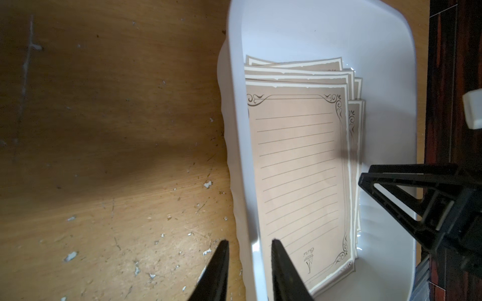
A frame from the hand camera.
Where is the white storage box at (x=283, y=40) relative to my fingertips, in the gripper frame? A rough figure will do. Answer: Move 4 cm to the right, 10 cm up and 13 cm forward.
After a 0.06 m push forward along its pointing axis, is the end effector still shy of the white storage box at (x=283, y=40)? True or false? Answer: True
